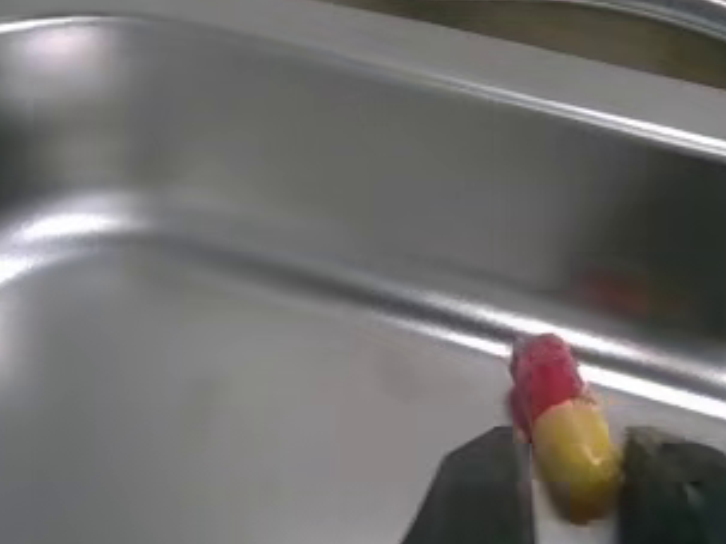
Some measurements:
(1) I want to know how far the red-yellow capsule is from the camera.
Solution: 10.5 cm
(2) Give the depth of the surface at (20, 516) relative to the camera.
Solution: 10.5 cm
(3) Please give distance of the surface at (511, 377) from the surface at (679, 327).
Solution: 2.1 cm
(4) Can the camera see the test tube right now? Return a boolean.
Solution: False
